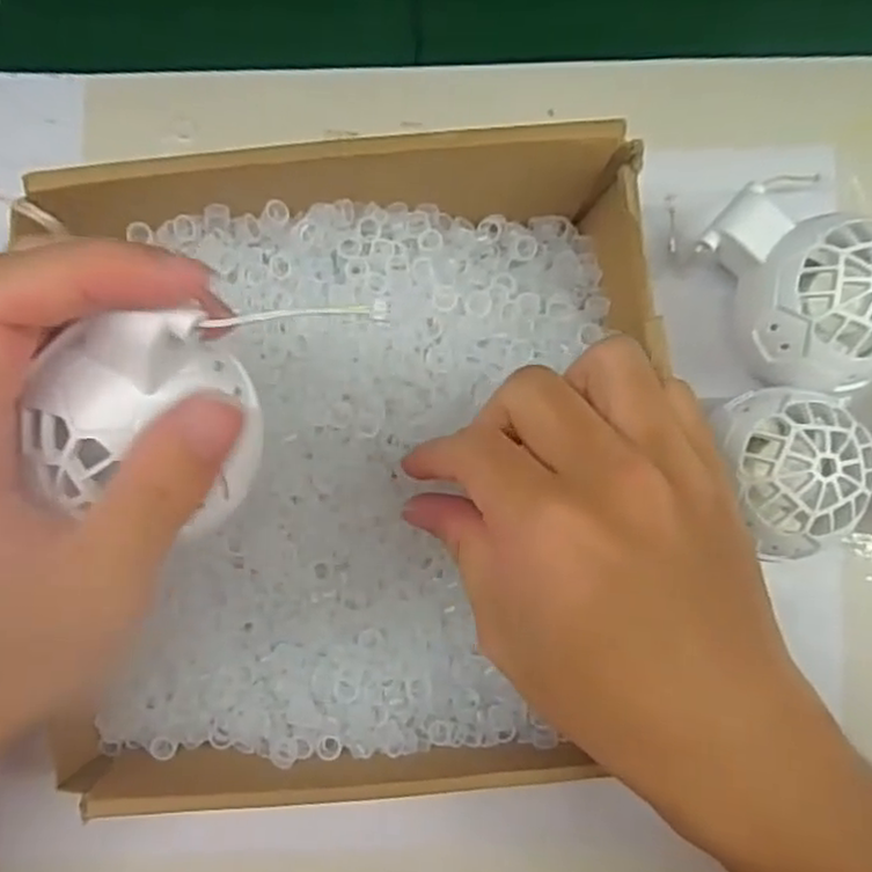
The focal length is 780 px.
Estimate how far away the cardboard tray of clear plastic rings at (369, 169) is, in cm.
28.2
